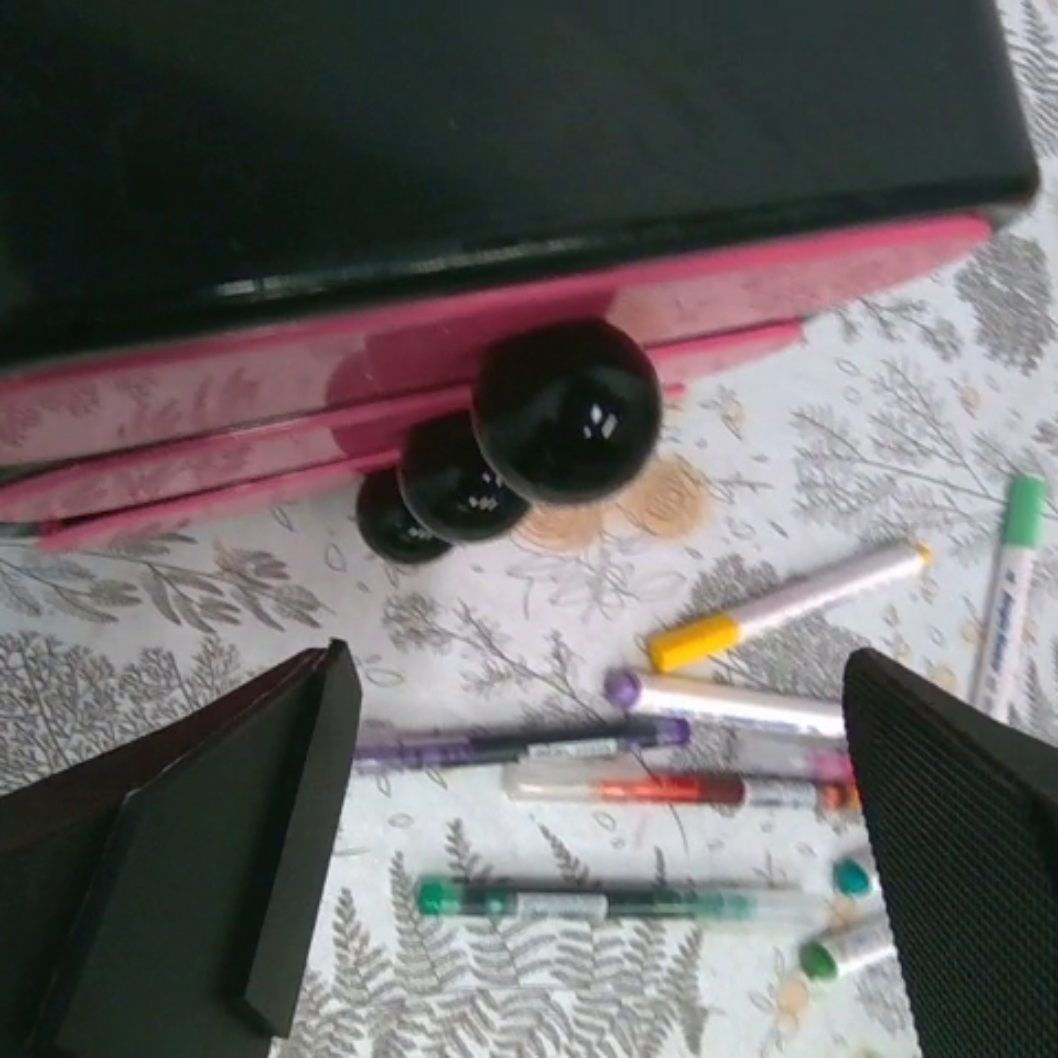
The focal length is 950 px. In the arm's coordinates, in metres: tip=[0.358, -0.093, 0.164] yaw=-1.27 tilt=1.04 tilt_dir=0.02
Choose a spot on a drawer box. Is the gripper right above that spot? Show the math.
Drawer box: pixel (333, 155)
Spot straight below the gripper: (385, 648)
Error right in the picture ≈ -0.046 m
Error up in the picture ≈ 0.059 m
Picture right, in the arm's axes = (cos(yaw), sin(yaw)) = (cos(-1.27), sin(-1.27)) = (0.296, -0.955)
Picture up, in the arm's axes = (-sin(yaw), cos(yaw)) = (0.955, 0.296)
Move = error right · picture right + error up · picture up = -0.046 · (0.296, -0.955) + 0.059 · (0.955, 0.296) = (0.043, 0.061) m
New position = tip + move = (0.358, -0.093) + (0.043, 0.061) = (0.401, -0.032) m
Distance to move = √(0.043² + 0.061²) = 0.075 m
Lined up (within 0.02 m)? 0.075 ≥ 0.02, so no
